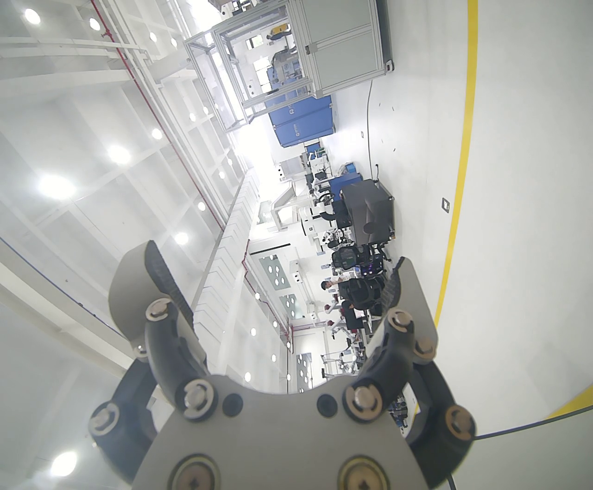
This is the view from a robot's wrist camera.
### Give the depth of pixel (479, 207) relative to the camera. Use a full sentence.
From the lens, pixel (479, 207) is about 129.2 cm away.

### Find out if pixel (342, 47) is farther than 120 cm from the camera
yes

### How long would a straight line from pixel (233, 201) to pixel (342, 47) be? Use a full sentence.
The distance from pixel (233, 201) to pixel (342, 47) is 586.5 cm.

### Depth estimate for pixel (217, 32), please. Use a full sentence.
The z-distance from the camera to pixel (217, 32) is 181.6 cm.

